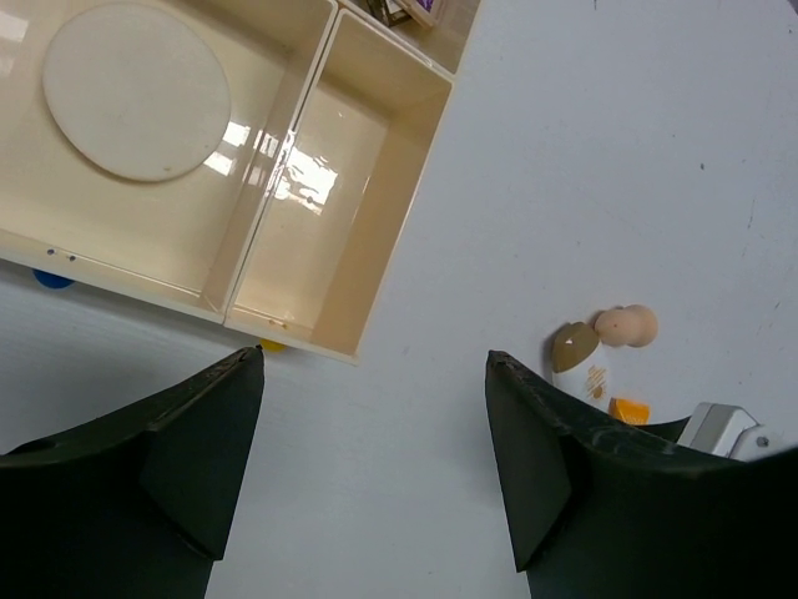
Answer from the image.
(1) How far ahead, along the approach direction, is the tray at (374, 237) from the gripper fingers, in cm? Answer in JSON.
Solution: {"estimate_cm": 13.7}
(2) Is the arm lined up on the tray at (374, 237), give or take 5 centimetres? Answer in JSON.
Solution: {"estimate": false}
